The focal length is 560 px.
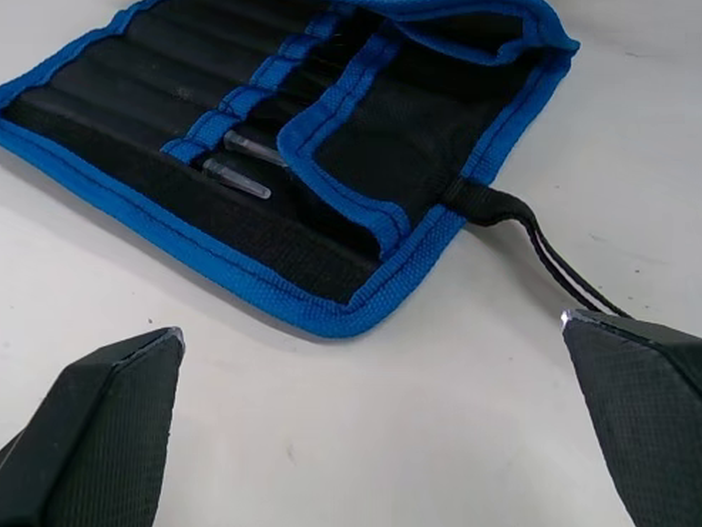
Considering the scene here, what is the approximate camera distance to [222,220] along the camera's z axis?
0.552 ft

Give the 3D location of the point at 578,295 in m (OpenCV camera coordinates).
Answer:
(0.060, 0.009, 0.152)

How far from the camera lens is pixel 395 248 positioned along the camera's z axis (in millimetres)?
162

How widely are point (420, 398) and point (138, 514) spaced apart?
78mm

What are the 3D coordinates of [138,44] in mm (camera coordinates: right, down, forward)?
(-84, -87, 220)

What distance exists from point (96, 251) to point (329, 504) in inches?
4.01

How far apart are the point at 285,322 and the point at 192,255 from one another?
35mm

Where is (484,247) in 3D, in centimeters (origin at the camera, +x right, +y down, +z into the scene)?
(3.9, -0.5, 16.7)

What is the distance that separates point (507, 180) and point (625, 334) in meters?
0.106

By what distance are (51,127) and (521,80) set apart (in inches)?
6.58

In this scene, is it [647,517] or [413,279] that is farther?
[413,279]

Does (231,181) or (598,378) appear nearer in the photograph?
(598,378)

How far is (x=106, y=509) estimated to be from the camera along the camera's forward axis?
0.065 metres

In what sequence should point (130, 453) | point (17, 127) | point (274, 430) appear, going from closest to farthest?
point (130, 453), point (274, 430), point (17, 127)

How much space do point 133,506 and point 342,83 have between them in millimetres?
164

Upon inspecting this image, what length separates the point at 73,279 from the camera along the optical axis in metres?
0.159

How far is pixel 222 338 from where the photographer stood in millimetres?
148

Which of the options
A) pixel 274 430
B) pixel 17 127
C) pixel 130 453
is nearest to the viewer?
pixel 130 453

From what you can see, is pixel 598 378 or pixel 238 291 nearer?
pixel 598 378

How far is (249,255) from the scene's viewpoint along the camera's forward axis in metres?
0.161

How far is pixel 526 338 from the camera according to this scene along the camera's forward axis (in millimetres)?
148

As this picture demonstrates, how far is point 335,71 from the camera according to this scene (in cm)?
20.8

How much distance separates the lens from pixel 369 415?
135 millimetres
